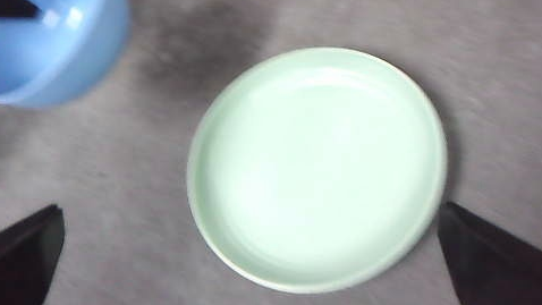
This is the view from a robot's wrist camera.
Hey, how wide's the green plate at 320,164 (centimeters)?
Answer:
20.1
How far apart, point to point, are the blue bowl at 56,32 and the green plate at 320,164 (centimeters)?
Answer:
25.6
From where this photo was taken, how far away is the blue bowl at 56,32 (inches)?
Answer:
17.7
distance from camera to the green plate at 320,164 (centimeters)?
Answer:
41.1
